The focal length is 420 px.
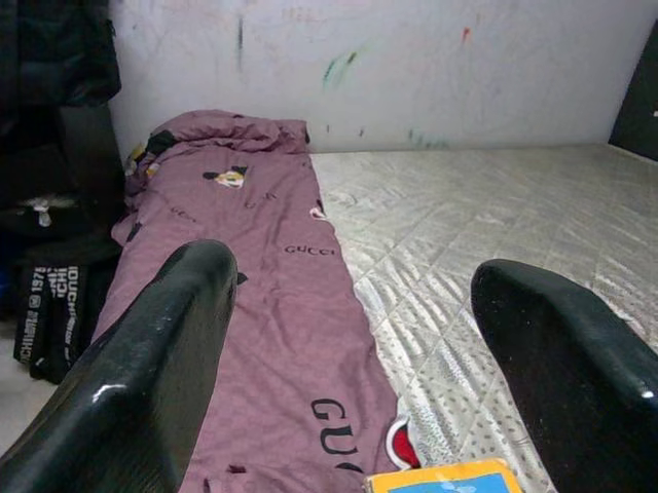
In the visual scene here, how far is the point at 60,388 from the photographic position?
0.194 feet

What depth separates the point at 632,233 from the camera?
3.292 ft

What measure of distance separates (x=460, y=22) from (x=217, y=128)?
2.783 feet

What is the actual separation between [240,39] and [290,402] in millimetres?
1093

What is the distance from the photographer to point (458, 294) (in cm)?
76.0

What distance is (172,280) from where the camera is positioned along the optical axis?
7.7 cm

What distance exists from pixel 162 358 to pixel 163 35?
53.13 inches

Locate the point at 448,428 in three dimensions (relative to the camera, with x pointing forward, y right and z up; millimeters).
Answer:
(520, 148, -229)

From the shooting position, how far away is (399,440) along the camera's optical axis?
1.579ft

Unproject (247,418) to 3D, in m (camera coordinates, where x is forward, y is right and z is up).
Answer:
(0.499, -0.099, -0.207)

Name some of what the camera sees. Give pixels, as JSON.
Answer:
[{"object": "scribbled white wall", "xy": [392, 62]}]

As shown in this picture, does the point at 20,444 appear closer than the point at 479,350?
Yes

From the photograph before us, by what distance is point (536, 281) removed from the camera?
0.082m

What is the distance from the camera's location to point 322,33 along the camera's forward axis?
4.169 ft

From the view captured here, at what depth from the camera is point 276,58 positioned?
4.177 feet

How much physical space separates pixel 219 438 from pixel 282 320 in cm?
21.1

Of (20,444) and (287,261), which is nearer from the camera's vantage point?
(20,444)

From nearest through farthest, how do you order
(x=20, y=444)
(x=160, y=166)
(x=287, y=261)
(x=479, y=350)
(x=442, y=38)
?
(x=20, y=444)
(x=479, y=350)
(x=287, y=261)
(x=160, y=166)
(x=442, y=38)
